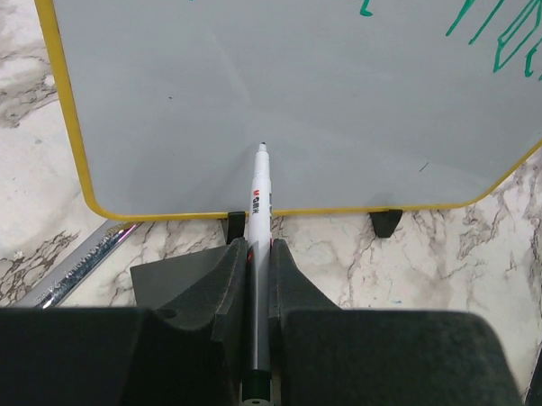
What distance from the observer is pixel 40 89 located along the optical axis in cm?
28.9

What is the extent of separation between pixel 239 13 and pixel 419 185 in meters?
0.211

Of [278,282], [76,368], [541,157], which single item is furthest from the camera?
[541,157]

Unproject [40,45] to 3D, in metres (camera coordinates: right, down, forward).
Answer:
(-0.198, -0.135, 0.303)

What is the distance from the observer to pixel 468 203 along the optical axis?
0.338 meters

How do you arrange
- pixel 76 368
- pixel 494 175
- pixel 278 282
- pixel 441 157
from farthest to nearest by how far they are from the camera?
pixel 494 175
pixel 441 157
pixel 278 282
pixel 76 368

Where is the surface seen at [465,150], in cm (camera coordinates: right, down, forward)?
(15.3, -4.1, 27.2)

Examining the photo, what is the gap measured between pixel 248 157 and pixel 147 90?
77 mm

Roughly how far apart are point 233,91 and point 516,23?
16.1cm

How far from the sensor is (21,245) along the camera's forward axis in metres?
0.245

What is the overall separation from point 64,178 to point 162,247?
3.57 inches

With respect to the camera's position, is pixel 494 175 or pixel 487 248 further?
pixel 487 248

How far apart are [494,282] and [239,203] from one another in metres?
0.273

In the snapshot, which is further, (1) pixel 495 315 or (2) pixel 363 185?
(1) pixel 495 315

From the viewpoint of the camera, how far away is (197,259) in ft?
0.818

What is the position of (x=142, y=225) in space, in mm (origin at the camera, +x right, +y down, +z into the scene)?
(-99, 17, 273)

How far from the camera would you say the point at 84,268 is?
24.6 centimetres

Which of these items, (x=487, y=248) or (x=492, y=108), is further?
(x=487, y=248)

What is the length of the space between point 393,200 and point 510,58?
0.135 metres

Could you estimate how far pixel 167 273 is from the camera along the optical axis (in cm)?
24.1

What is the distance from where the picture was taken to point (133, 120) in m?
0.192

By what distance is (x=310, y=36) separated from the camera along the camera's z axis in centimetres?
17.3

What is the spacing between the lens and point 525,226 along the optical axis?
1.272ft
